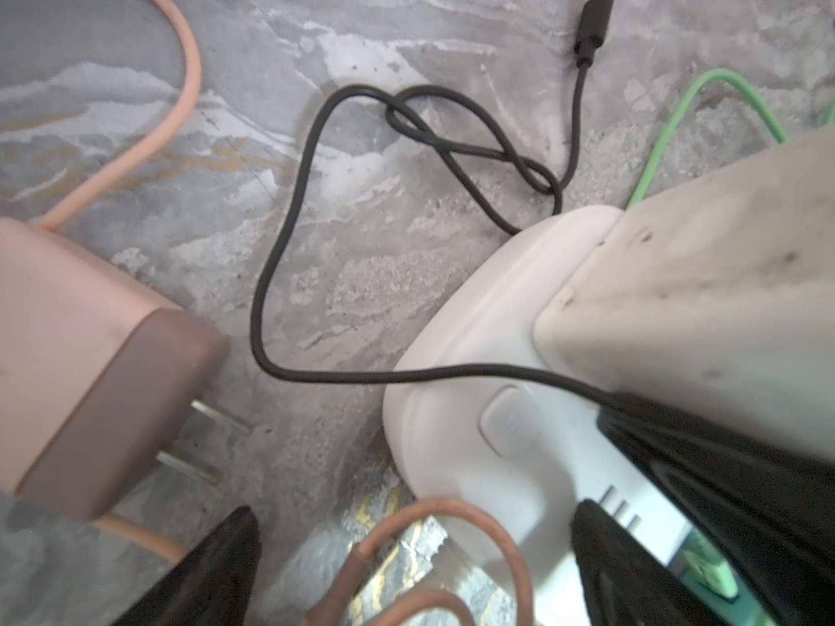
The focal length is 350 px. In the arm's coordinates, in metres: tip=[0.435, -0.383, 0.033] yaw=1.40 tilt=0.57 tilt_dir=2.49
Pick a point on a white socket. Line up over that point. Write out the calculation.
White socket: at (454, 433)
Going straight down, the gripper lands at: (394, 489)
Error right in the image ≈ 0.008 m
Error up in the image ≈ 0.024 m
Image right, in the arm's axes = (cos(yaw), sin(yaw)) = (cos(1.40), sin(1.40)) = (0.170, 0.985)
Image up, in the arm's axes = (-sin(yaw), cos(yaw)) = (-0.985, 0.170)
Move = error right × image right + error up × image up = 0.008 × (0.170, 0.985) + 0.024 × (-0.985, 0.170) = (-0.022, 0.012) m
Goal = tip + move = (0.435, -0.383) + (-0.022, 0.012) = (0.413, -0.371) m
Distance to move = √((-0.022)² + 0.012²) = 0.025 m
Lined up before moving (within 0.02 m)? 0.025 ≥ 0.02, so no
